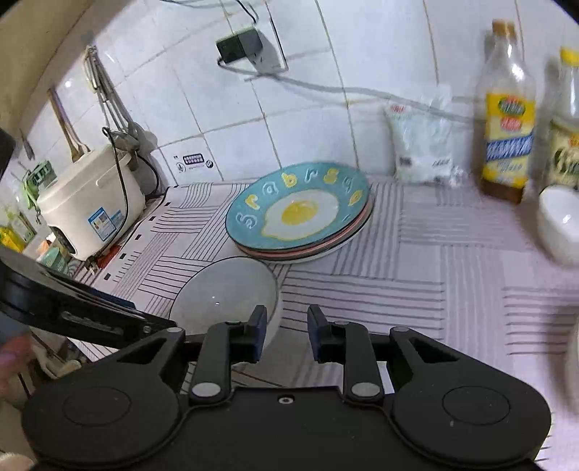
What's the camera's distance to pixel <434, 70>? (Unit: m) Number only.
0.276
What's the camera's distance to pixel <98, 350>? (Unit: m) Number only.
0.318
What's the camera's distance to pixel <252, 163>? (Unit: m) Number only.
0.523
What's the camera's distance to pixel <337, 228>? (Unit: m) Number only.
0.303
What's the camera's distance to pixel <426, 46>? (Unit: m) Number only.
0.253
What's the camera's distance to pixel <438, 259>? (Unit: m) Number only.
0.272
